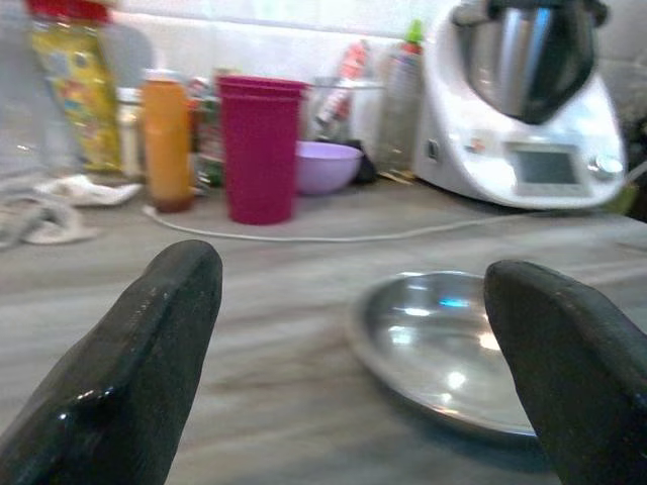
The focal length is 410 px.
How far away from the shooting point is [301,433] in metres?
0.20

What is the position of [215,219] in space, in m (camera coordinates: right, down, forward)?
(-0.135, -0.027, 0.487)

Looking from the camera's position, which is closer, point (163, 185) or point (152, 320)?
point (152, 320)

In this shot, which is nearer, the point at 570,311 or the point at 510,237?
the point at 570,311

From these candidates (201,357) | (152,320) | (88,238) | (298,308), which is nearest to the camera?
(152,320)

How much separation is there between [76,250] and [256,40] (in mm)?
489

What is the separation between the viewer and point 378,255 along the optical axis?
1.369ft

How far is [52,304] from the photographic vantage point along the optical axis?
0.30 m

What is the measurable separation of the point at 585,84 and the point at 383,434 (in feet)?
1.80

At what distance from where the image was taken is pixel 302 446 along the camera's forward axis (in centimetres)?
19.9

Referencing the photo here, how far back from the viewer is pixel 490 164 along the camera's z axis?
1.876 feet

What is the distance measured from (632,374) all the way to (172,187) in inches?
19.55

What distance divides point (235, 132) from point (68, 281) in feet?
0.72

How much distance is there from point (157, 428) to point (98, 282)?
314 mm

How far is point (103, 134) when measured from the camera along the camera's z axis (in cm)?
60.4

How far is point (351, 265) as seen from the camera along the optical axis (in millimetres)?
393

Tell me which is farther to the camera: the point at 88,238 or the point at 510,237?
the point at 510,237

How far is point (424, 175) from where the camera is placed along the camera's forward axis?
69.6 centimetres

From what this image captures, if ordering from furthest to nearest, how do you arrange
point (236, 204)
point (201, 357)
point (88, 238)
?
point (236, 204)
point (88, 238)
point (201, 357)

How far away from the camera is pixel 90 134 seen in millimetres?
600

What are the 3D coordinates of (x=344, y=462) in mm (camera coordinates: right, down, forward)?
(8, 105, 192)

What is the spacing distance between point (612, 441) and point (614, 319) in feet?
0.06

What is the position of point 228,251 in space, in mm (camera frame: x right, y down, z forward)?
(-100, 9, 408)
